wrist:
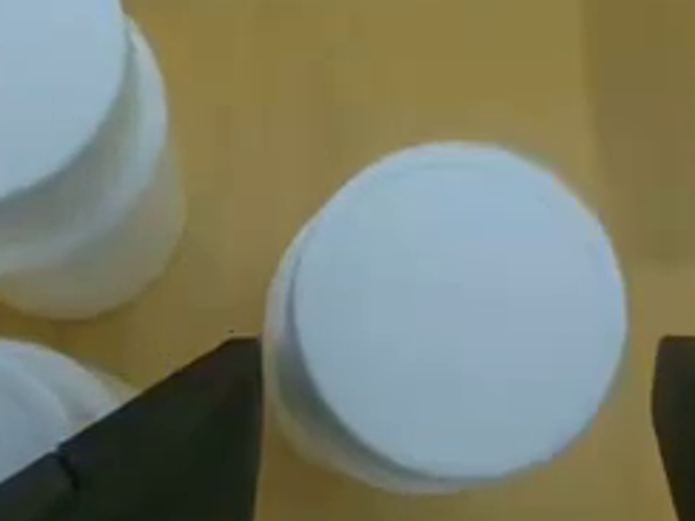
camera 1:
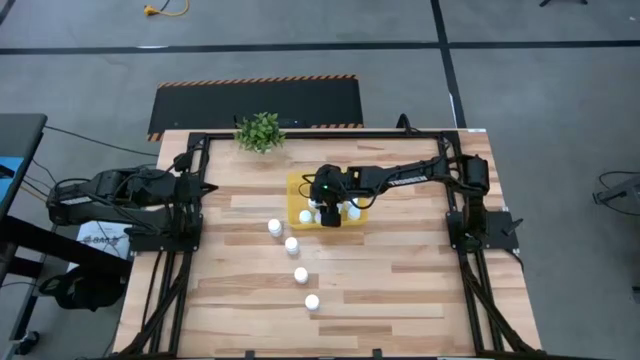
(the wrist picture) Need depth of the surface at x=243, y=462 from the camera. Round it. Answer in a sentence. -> The estimated depth of the surface at x=243, y=462 from the camera is 10 cm.
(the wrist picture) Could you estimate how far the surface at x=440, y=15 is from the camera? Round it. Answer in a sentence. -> The camera is separated from the surface at x=440, y=15 by 18 cm.
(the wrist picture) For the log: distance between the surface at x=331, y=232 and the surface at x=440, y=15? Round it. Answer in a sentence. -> A string stretched from the surface at x=331, y=232 to the surface at x=440, y=15 would measure 10 cm.
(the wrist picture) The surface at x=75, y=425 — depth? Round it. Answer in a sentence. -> The estimated depth of the surface at x=75, y=425 from the camera is 9 cm.
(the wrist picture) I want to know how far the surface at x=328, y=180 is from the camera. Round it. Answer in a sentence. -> From where the picture was taken, the surface at x=328, y=180 is about 17 cm away.
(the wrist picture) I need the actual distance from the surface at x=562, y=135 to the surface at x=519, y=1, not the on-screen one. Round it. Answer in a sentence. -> Between the surface at x=562, y=135 and the surface at x=519, y=1, the distance is 3 cm.
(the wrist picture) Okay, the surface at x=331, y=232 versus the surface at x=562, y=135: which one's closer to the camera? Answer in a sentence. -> Weighing the surface at x=331, y=232 against the surface at x=562, y=135 for camera distance, the nearer is the surface at x=331, y=232.
